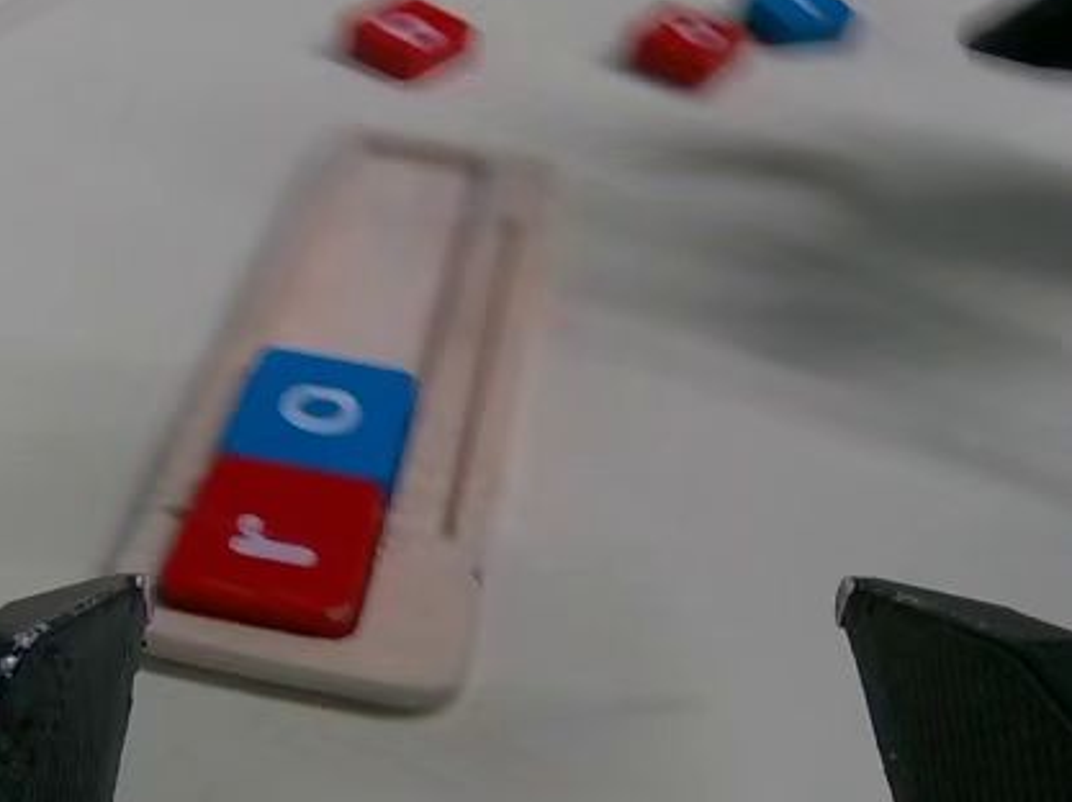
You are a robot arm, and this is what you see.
Okay, so there's the blue block seen at (320, 412). Is the red block seen at (407, 34) closer to the camera than that, or farther? -> farther
Is the blue block seen at (320, 412) too wide to fit between gripper fingers that open to 2 cm? Yes or no? -> yes
In screen terms, is the red block seen at (407, 34) up or down from the blue block seen at (320, 412)? -> up
